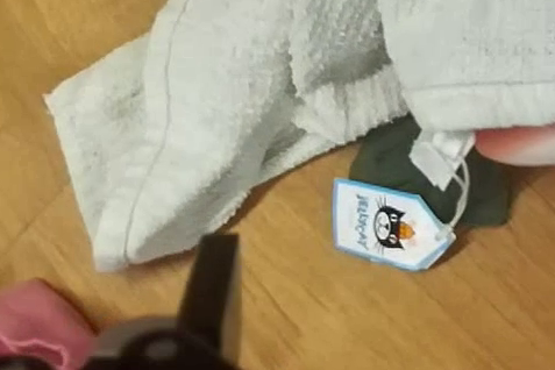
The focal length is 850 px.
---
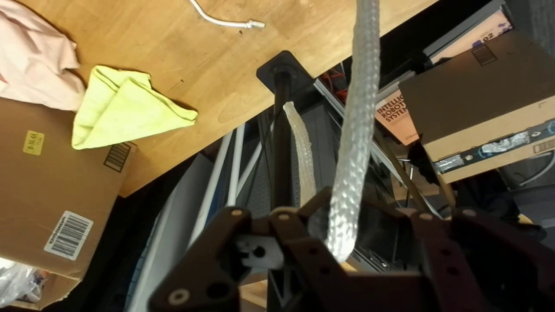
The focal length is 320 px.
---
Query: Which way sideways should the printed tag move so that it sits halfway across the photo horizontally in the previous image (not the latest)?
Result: left
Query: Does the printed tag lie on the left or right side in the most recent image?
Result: left
